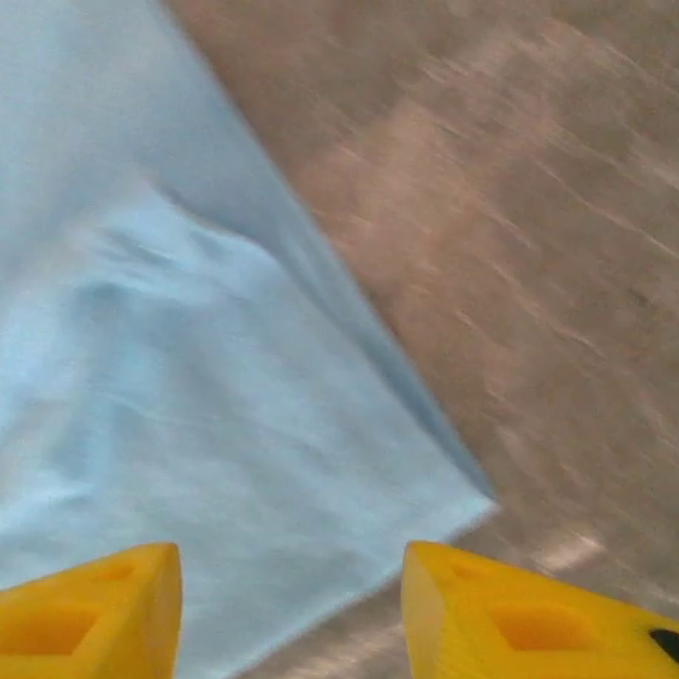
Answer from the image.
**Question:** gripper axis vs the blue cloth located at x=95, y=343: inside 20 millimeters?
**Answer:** Nope

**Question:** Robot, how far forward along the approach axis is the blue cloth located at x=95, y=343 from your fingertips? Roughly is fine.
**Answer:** 0.07 meters

